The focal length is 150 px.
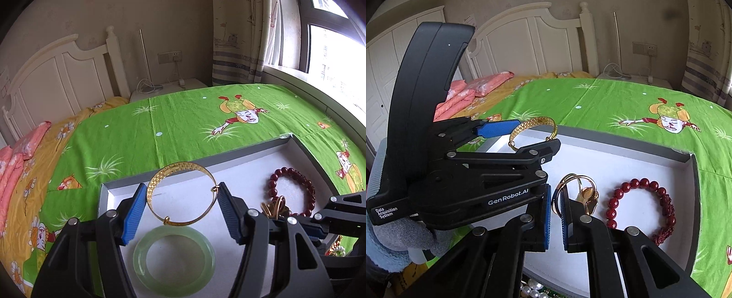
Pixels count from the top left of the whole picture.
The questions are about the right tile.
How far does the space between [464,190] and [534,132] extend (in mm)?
189

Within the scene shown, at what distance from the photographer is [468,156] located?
0.092 metres

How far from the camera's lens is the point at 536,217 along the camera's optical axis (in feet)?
0.258

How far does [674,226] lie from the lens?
97 millimetres

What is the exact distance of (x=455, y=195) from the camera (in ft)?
0.205

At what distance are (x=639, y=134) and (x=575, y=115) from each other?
127mm

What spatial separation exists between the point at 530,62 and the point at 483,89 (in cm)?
47.6

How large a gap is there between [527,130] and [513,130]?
71mm

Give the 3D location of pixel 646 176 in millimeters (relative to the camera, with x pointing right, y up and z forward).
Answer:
(116, -33, 152)

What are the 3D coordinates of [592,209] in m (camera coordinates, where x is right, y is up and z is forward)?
(0.038, -0.053, 0.123)

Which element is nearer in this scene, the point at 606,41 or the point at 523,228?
the point at 523,228

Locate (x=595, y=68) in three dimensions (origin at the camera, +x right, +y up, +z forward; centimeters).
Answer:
(33.3, 58.7, 95.9)

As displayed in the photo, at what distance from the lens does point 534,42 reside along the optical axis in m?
1.038

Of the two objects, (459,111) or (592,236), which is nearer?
(592,236)

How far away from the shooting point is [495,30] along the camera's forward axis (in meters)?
1.082

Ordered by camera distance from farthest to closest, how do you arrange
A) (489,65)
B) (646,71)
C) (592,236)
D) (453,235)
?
(489,65) → (646,71) → (453,235) → (592,236)

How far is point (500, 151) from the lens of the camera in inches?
9.86

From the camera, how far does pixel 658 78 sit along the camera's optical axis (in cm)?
77.3

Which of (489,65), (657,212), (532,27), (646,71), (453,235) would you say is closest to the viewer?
(657,212)

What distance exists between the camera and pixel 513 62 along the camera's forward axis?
50.37 inches

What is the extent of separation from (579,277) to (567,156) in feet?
0.494

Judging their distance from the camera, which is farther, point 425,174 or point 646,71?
point 646,71

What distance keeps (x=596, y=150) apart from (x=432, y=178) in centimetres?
18.9
